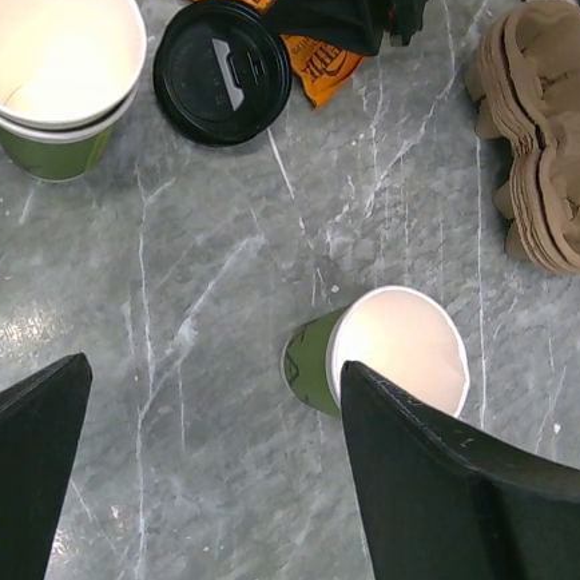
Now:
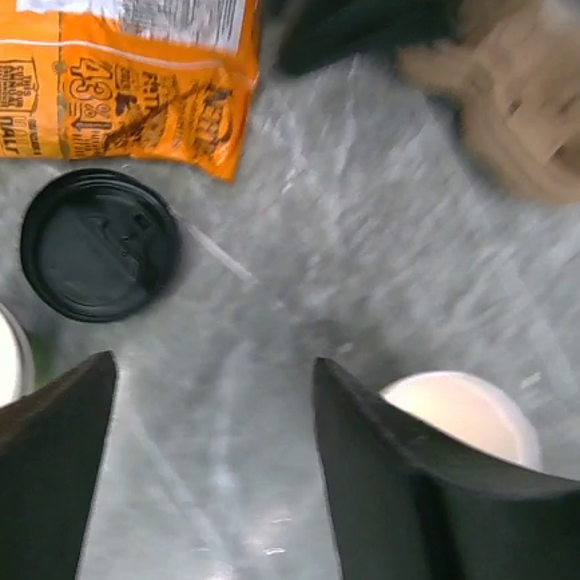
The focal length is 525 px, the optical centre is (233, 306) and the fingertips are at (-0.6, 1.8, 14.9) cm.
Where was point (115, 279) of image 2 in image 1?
[212, 103]
